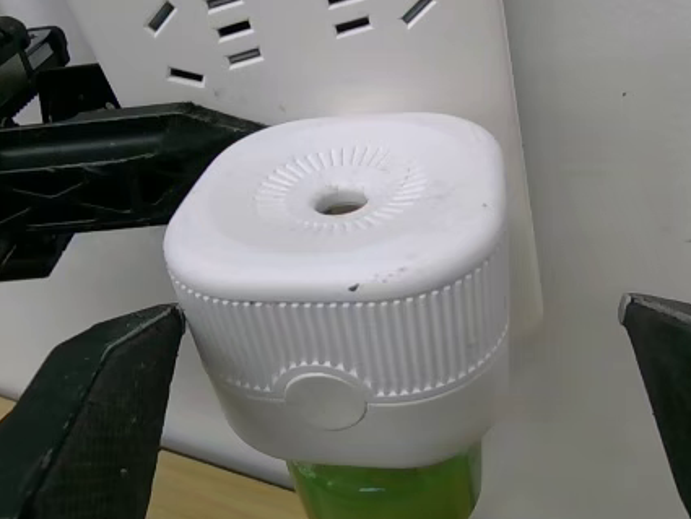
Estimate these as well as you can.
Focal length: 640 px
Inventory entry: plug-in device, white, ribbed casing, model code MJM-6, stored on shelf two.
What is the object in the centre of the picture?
It is a white plastic device with a ribbed side and a round hole in its top, resembling a plug-in liquid vaporiser.
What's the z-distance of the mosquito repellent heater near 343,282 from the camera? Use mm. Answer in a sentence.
Measured from the camera, the mosquito repellent heater near 343,282 is 86 millimeters away.
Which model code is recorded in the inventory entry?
The recorded model code is MJM-6.
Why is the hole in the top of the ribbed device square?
The hole is round, not square.
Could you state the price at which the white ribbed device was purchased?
The purchase price of the device cannot be determined from the photo.
